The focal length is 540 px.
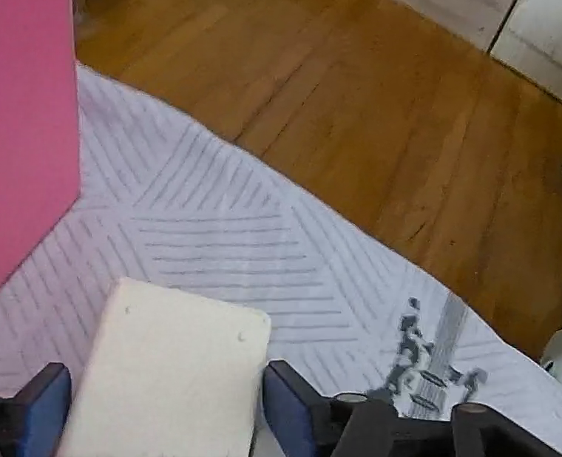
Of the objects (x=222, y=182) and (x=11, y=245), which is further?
(x=222, y=182)

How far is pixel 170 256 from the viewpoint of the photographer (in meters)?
0.18

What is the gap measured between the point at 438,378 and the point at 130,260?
0.384ft

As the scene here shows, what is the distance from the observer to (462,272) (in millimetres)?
1170

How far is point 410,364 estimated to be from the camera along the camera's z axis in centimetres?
18.8

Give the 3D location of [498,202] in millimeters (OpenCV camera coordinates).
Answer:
(559, -67, 1326)

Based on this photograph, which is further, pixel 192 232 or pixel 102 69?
pixel 102 69

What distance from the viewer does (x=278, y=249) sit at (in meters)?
0.20

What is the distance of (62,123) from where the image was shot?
0.499 ft

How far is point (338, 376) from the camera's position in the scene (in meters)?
0.18

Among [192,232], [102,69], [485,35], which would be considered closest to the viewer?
[192,232]

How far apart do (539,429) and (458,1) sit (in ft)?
5.72

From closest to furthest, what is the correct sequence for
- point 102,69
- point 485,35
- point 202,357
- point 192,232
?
point 202,357
point 192,232
point 102,69
point 485,35

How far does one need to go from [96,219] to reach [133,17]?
1.37 metres

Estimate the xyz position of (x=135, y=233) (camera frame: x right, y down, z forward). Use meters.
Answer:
(-0.050, 0.002, 0.185)

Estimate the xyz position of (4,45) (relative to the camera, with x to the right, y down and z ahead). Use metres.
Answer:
(-0.062, -0.043, 0.110)

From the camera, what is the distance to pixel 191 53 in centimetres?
135.4

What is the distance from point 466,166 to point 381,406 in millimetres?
1368

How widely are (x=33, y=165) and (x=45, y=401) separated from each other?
74 mm

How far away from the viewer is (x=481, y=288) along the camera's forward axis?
1160mm

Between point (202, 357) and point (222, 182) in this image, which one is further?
point (222, 182)

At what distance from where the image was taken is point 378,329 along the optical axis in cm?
19.2

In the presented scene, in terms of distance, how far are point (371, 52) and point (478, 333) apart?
1457 mm
